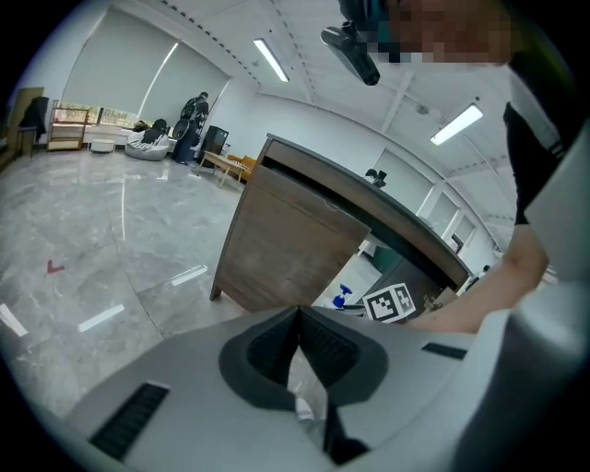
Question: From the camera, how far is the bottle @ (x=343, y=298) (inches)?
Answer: 13.9 inches

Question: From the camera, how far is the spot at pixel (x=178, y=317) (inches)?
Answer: 17.4 inches

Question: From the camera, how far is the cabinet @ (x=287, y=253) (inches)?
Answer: 16.6 inches

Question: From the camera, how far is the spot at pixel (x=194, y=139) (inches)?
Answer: 88.9 inches

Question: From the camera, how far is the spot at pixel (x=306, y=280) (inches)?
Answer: 16.8 inches

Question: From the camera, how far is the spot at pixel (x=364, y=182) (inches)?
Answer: 12.3 inches

